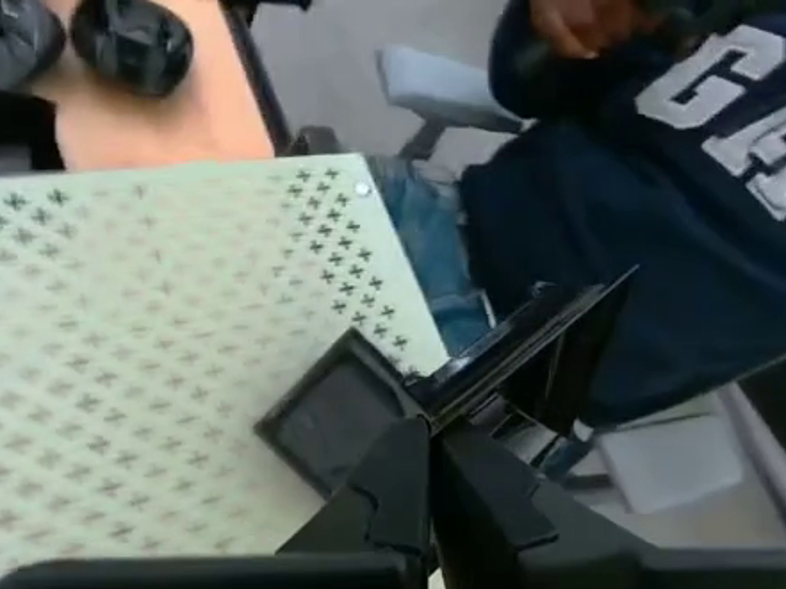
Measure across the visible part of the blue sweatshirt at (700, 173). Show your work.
Real span ≈ 31.7 cm
Opposite edges: (673, 57), (746, 372)
Span in the image = √((746 - 673)² + (372 - 57)²) = 323 px
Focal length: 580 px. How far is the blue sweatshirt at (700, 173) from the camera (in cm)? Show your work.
Distance from the camera = focal length · real span / span in the image = 580 · 31.7 / 323 = 56.9 cm
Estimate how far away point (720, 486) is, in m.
0.629
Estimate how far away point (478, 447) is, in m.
0.087
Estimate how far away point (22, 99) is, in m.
0.349
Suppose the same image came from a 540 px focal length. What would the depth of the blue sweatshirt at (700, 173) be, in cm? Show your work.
Distance from the camera = focal length · real span / span in the image = 540 · 31.7 / 323 = 53.0 cm
